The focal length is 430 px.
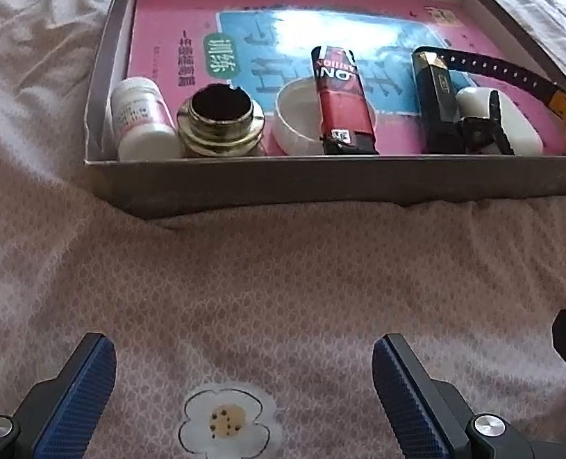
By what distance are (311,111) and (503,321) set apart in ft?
0.442

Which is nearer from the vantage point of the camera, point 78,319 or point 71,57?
point 78,319

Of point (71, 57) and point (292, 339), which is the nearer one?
point (292, 339)

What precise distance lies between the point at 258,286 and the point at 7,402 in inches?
4.23

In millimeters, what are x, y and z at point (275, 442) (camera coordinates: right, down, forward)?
(-2, 75, 138)

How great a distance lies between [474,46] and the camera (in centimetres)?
30.3

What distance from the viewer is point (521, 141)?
0.208 meters

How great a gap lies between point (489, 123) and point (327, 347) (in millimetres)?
142

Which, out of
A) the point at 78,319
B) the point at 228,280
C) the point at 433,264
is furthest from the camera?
the point at 433,264

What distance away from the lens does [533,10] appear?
404 mm

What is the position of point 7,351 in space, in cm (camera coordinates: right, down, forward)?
(-10.2, 4.6, 13.1)

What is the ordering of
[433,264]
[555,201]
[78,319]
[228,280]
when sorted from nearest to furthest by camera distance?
1. [78,319]
2. [228,280]
3. [433,264]
4. [555,201]

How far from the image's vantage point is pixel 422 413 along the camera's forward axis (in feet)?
0.277

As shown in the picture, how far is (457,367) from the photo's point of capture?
158mm

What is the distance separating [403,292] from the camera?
18.2cm

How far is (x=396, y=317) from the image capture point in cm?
17.3

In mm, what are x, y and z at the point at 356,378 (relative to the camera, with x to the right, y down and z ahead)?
(28, 56, 152)

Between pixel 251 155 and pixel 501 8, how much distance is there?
0.944 ft

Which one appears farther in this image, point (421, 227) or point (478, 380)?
point (421, 227)

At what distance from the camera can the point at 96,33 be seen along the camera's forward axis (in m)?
0.241

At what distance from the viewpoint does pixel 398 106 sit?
9.38 inches

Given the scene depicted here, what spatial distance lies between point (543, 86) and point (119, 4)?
0.283 metres

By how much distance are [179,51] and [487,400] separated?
0.812 feet
